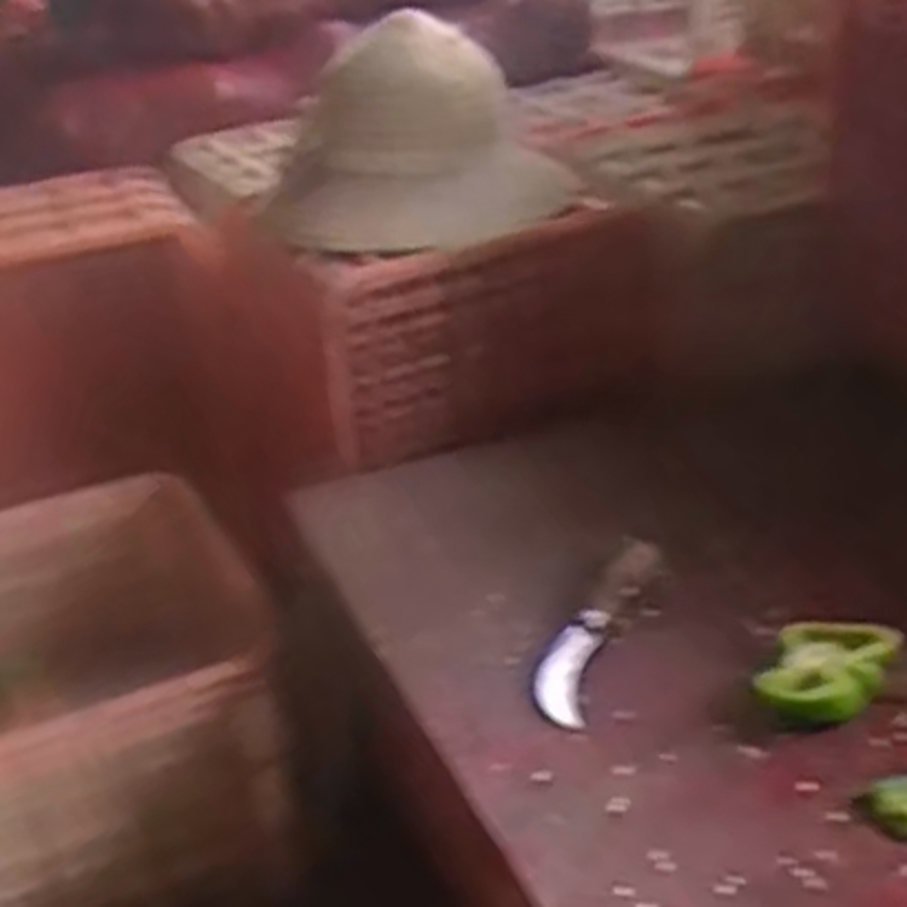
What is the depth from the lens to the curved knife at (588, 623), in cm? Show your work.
Edge pixels: (636, 538), (548, 720)
True size across the view ≈ 13.2 cm
Apparent size = √((636 − 548)² + (720 − 538)²) = 202 px
Focal length ≈ 1290 px
Depth = focal length × true size ÷ apparent size = 1290 × 13.2 ÷ 202 = 84.3 cm
